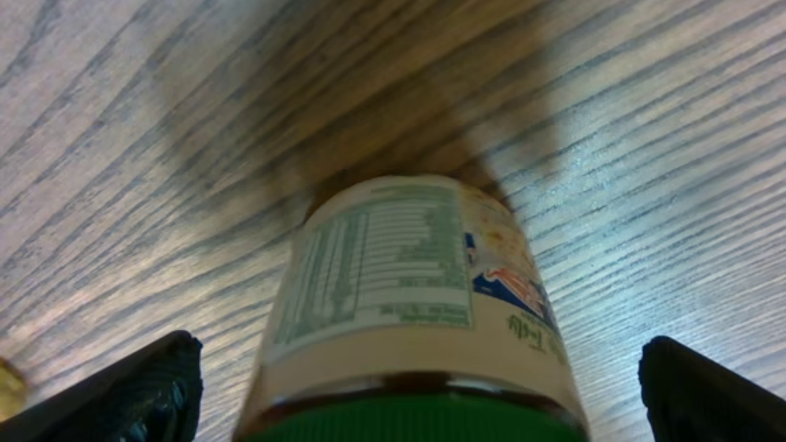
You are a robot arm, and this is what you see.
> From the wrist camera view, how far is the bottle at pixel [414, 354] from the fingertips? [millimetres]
29
